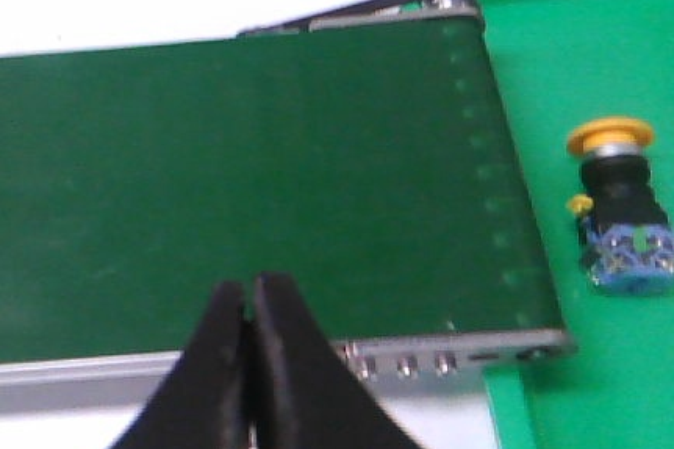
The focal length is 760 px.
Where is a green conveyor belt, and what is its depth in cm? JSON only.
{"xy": [107, 194], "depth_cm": 29.1}
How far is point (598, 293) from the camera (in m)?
0.31
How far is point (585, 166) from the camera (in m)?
0.32
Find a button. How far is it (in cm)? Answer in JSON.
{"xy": [620, 204], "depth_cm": 30.6}
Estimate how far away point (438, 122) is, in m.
0.29
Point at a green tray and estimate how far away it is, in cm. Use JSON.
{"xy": [624, 395], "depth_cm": 29.7}
